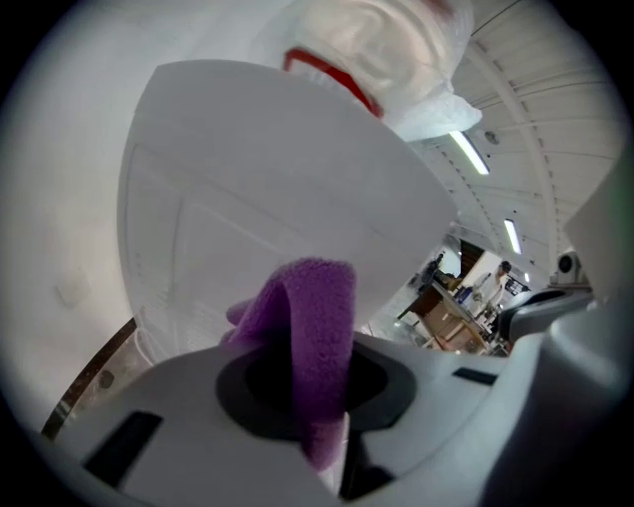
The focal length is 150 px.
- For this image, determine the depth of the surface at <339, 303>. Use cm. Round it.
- Maybe 7 cm.
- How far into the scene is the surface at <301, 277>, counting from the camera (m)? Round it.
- I'd estimate 0.07 m.
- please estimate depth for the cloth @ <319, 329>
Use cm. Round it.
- Approximately 7 cm.
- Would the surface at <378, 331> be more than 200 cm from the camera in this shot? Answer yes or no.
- no
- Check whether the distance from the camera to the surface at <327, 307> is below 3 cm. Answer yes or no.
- no
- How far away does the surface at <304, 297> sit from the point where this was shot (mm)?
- Looks like 67 mm.
